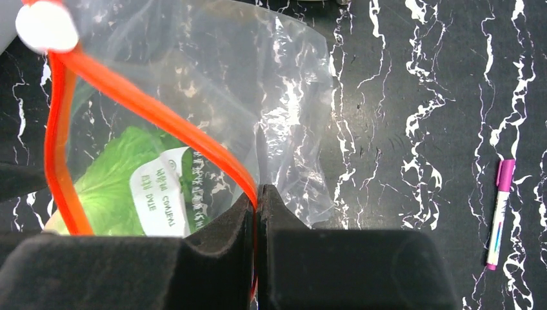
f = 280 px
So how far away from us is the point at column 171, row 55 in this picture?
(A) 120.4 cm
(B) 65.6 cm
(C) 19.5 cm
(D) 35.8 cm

D

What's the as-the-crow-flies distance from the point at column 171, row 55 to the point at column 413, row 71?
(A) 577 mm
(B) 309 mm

B

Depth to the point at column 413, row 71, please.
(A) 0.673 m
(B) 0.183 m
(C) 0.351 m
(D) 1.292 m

C

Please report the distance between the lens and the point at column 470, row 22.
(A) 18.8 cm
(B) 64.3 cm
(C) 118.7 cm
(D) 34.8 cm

D

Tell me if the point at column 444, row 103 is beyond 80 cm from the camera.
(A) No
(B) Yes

A

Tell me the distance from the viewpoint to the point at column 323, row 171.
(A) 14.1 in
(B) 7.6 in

A

